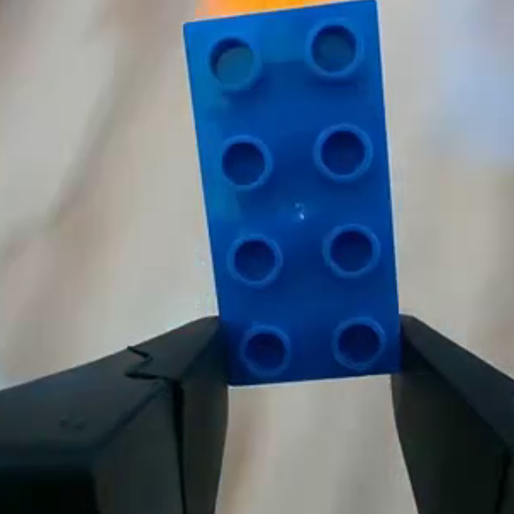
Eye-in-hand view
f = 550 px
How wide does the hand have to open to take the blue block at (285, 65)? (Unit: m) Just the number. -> 0.033
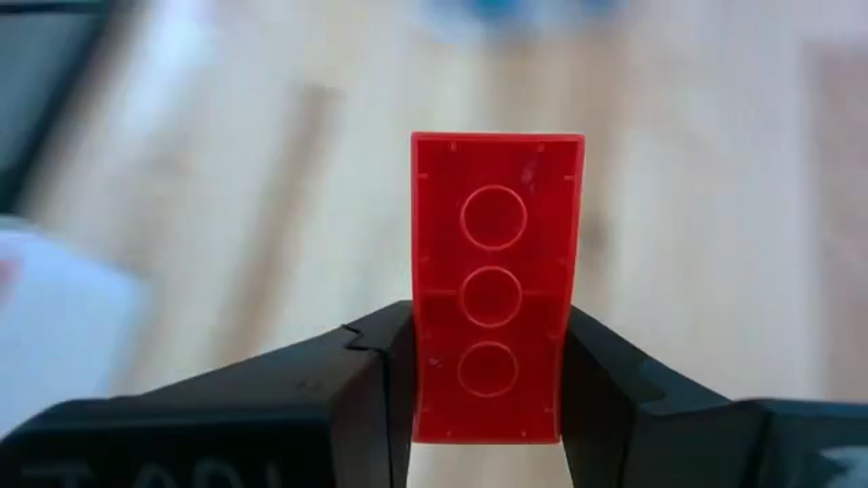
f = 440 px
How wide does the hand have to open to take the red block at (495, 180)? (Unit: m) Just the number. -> 0.031
